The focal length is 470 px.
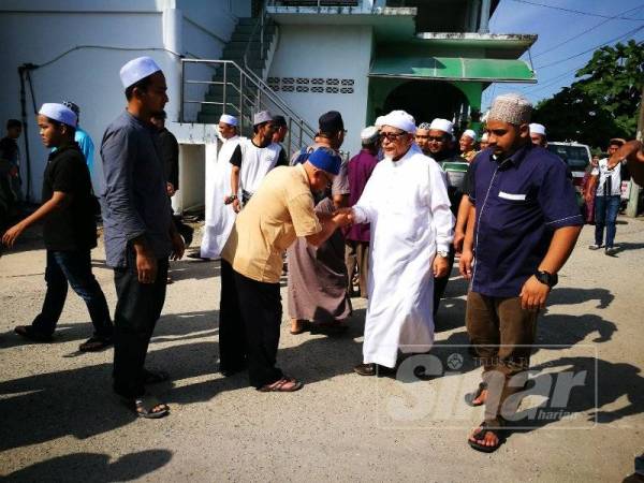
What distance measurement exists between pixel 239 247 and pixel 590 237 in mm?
9200

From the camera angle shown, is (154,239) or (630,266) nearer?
(154,239)

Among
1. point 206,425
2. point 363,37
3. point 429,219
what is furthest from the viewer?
point 363,37

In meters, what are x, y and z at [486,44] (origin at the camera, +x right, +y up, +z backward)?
(4.24, 5.06, -12.14)

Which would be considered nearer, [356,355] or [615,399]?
[615,399]

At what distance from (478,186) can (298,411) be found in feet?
5.86

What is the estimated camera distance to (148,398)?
2.89 meters

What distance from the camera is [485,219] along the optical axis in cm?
273

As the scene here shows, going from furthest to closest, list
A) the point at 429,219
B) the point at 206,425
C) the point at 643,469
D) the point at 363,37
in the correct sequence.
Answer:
the point at 363,37, the point at 429,219, the point at 206,425, the point at 643,469

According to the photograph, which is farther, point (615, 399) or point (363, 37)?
point (363, 37)

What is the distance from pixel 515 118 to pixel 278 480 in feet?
7.37

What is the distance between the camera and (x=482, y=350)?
9.72ft

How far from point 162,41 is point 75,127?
246 inches

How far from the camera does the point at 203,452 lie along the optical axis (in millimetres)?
2533

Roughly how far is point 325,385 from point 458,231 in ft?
4.78

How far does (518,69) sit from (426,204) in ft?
32.1

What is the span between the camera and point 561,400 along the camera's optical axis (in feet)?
10.4

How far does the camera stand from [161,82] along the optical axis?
8.74 feet

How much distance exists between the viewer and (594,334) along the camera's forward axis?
4.50m

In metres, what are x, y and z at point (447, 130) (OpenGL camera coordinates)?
(1.22, 1.08, -4.59)

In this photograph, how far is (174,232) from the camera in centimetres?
305

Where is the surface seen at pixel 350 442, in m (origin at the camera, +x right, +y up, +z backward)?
(0.16, -1.14, -2.68)

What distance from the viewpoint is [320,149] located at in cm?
288
